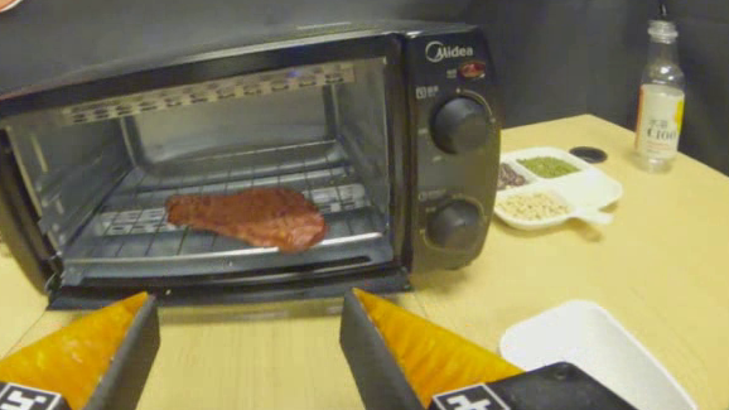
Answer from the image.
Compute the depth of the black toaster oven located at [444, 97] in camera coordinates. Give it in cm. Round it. 21 centimetres
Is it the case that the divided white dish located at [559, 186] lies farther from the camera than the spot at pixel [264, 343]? Yes
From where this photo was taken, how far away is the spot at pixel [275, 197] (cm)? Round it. 29 centimetres
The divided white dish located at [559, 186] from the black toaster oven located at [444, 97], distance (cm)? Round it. 24 centimetres
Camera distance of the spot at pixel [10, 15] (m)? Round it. 0.39 metres
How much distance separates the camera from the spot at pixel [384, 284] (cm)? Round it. 27 centimetres
